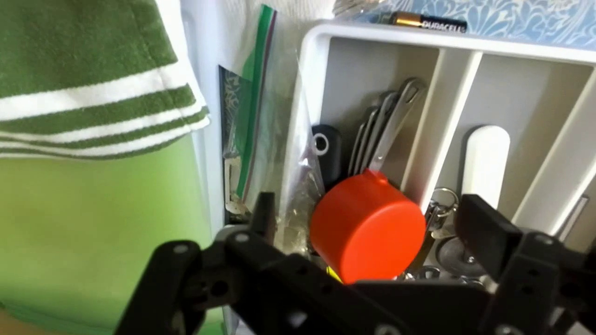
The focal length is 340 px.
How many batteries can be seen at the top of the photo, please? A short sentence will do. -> There is one battery.
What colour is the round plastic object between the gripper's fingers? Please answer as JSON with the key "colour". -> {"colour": "red"}
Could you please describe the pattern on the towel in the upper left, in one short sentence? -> The towel has white stripes near its edge.
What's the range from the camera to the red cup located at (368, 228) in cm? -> 25.2 centimetres
